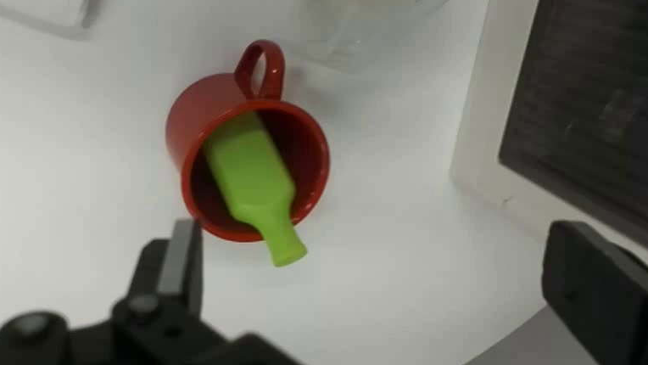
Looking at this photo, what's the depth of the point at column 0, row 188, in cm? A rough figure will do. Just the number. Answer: 38
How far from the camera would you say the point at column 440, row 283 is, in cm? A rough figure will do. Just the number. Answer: 59
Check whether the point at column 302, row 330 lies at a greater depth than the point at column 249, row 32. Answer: yes
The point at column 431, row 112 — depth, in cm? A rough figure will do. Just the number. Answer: 50
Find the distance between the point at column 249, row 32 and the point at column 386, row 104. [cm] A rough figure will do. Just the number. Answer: 12
